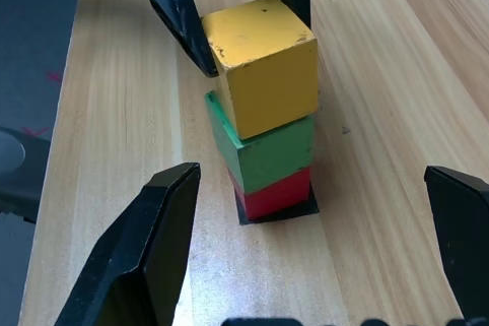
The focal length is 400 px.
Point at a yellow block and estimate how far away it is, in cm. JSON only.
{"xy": [263, 47], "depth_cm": 15.9}
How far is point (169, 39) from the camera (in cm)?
34.1
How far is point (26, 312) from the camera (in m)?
0.204
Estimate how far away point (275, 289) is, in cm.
21.0
